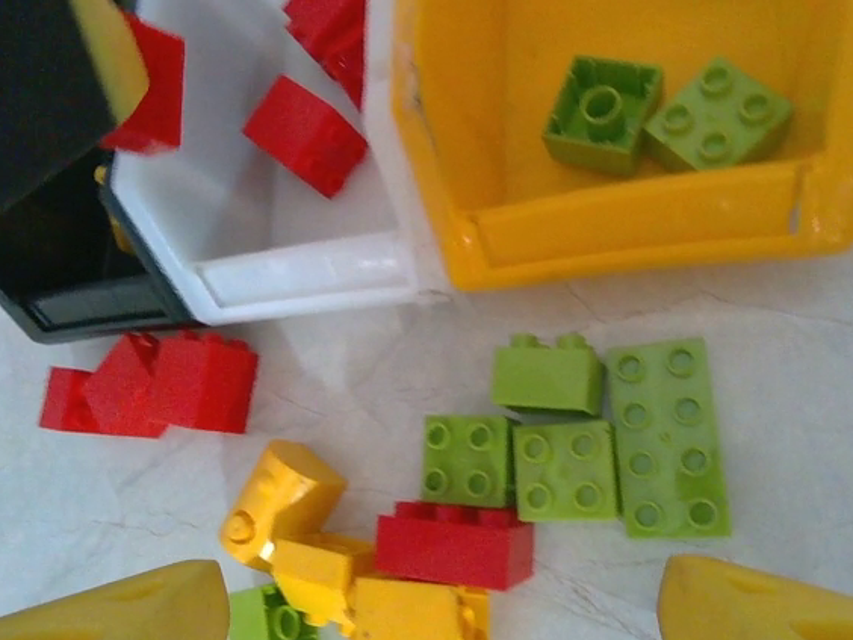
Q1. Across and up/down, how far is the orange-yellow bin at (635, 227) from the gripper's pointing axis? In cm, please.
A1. Right 5.9cm / up 3.1cm

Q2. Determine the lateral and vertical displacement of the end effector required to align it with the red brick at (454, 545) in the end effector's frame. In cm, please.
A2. Right 0.6cm / down 6.5cm

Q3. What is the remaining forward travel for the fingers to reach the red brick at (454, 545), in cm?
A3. 7.9cm

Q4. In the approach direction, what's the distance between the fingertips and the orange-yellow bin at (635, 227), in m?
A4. 0.110m

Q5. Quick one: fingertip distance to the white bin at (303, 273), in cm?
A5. 16.1cm

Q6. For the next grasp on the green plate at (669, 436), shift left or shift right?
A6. Right

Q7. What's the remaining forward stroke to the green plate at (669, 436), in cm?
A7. 9.2cm

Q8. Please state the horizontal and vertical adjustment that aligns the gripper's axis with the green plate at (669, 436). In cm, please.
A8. Right 7.4cm / down 3.2cm

